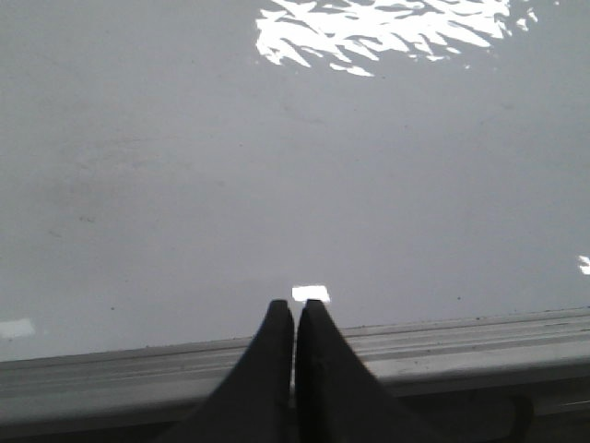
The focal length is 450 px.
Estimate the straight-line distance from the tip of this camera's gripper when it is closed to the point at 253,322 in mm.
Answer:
76

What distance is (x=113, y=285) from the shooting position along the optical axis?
0.185m

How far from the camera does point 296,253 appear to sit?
202 millimetres

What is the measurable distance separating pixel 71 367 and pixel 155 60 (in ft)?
0.452

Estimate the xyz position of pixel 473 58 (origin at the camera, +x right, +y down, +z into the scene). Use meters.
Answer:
(0.094, -0.076, 0.241)

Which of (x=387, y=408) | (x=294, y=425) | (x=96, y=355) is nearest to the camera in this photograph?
(x=387, y=408)

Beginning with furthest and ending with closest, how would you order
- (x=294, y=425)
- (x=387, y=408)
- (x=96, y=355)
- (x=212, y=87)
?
1. (x=212, y=87)
2. (x=96, y=355)
3. (x=294, y=425)
4. (x=387, y=408)

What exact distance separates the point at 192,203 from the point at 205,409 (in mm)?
141

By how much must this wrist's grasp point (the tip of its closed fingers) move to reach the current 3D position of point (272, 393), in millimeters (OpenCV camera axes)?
(-3, -3, -44)

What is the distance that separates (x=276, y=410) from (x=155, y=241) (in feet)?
0.455

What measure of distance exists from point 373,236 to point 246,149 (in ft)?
0.235

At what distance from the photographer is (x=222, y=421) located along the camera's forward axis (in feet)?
0.212

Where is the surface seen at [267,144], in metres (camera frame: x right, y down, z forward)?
(-0.013, -0.028, 0.214)

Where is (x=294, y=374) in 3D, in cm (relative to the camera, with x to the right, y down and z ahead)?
(0.0, 3.8, 10.2)

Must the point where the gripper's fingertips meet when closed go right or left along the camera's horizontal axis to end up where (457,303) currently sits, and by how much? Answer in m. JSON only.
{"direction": "right", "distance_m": 0.074}

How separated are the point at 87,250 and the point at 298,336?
0.126m

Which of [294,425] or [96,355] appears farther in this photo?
[96,355]

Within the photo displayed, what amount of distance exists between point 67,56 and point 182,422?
0.199m

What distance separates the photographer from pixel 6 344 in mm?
175

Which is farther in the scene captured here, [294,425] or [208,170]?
[208,170]

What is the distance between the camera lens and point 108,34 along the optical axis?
0.217m

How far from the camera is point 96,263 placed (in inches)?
7.38

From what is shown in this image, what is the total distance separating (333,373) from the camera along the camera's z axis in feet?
0.261

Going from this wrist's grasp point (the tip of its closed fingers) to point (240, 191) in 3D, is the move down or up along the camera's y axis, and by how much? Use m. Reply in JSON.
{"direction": "up", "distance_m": 0.038}

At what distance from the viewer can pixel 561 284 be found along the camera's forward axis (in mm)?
213

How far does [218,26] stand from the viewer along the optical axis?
225 mm

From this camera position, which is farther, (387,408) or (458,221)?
(458,221)
